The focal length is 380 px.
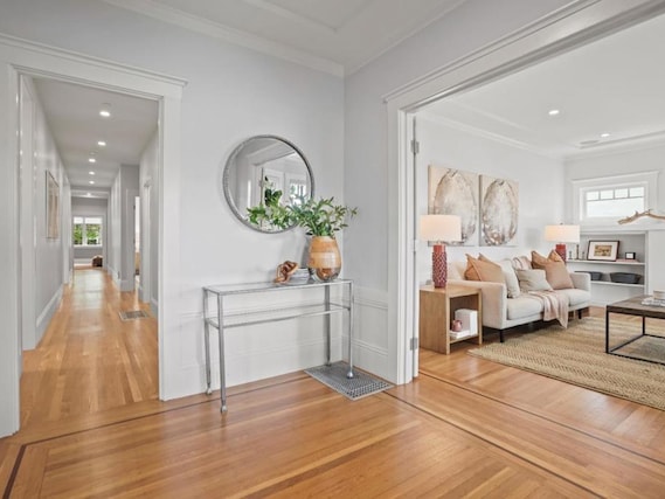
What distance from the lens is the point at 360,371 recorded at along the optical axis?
10.2 feet

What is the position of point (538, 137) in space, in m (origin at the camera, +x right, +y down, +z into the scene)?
(2.93, -1.60, 5.39)

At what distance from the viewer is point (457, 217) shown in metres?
4.04

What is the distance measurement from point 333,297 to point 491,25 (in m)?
2.26

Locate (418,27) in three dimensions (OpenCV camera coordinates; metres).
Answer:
(0.59, -1.53, 2.59)

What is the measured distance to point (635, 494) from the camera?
1611mm

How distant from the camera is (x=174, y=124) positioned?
99.2 inches

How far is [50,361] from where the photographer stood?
3.29 m

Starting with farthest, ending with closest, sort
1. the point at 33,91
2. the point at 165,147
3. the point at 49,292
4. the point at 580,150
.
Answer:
the point at 580,150, the point at 49,292, the point at 33,91, the point at 165,147

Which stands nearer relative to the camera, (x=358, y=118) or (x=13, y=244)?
(x=13, y=244)

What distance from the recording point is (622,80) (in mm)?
3584

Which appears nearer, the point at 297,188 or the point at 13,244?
the point at 13,244

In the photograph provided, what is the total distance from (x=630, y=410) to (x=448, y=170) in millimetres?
3153

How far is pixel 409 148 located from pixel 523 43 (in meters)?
0.99

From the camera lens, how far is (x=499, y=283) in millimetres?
4065

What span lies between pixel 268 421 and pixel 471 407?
130 cm

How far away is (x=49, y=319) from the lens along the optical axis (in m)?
4.74

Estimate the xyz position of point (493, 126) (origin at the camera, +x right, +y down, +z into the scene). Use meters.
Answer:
(2.11, -1.60, 4.94)

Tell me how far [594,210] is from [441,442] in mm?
6021

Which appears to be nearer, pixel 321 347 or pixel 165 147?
pixel 165 147

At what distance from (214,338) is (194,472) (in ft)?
3.50

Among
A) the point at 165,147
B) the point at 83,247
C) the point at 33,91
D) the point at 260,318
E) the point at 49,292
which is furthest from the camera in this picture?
the point at 83,247

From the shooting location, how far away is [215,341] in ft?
8.92
